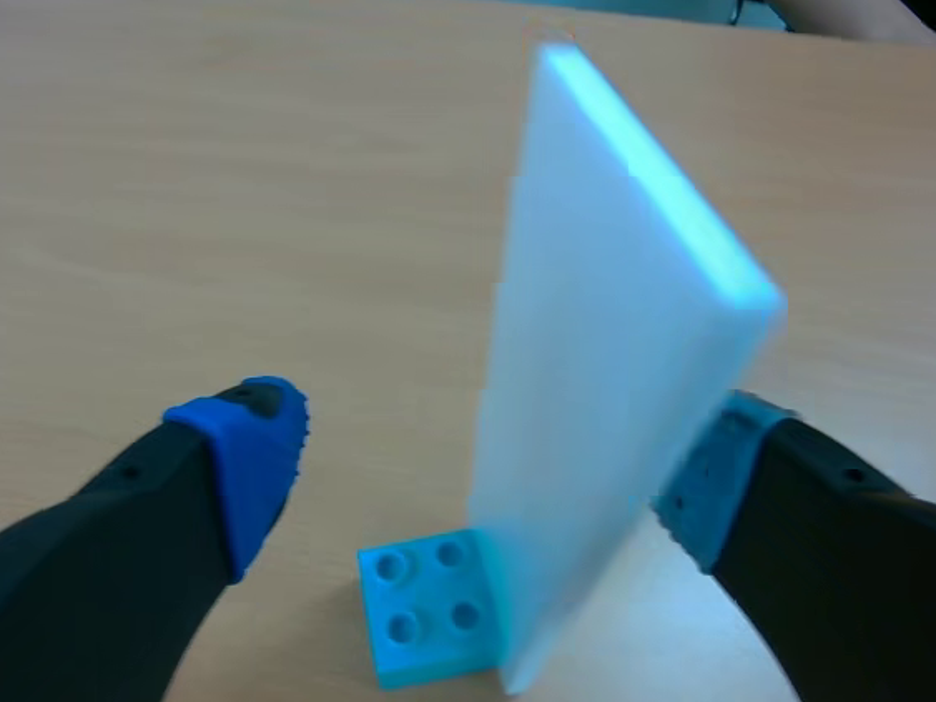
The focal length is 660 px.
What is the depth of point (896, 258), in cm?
28.7
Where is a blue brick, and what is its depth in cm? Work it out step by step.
Position in the image: (428, 603)
Endpoints: (367, 621), (491, 597)
Size in pixels = √((491 - 367)² + (621 - 597)²) = 126 px
Real size ≈ 3.1 cm
Depth = focal length · real size / size in pixels = 660 · 3.1 / 126 = 16.2 cm
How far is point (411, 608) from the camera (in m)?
0.16
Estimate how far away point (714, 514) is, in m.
0.11
